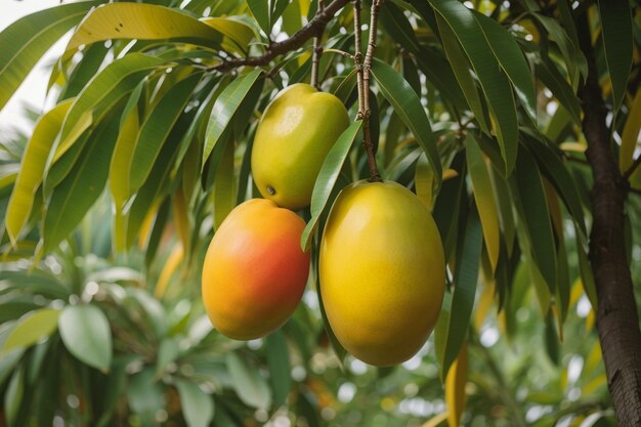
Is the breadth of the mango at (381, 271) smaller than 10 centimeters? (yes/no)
yes

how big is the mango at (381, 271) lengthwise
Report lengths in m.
0.12 meters

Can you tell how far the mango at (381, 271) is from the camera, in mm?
672 millimeters

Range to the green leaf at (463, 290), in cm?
89 centimeters

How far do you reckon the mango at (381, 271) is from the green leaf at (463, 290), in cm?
23 centimeters

